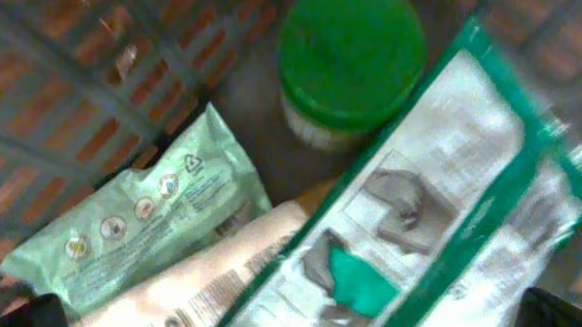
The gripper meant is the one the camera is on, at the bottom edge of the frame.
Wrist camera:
gripper pushed 8.7 cm where it points... still short of the green-lidded jar at <354, 43>?
[a] No
[b] Yes
Answer:
b
how much left or right till im lined up with the packet at <162, 212>
[a] right 7.1 cm
[b] left 7.1 cm
Answer:
b
how far in front of the tool tip is the packet at <162, 212>, along the approach
[a] 62.5 cm
[b] 29.0 cm
[c] 13.4 cm
Answer:
c
The gripper needs to line up with the green-lidded jar at <354, 43>; what side-to-side move does that take?
[a] left 2.8 cm
[b] right 2.8 cm
Answer:
b
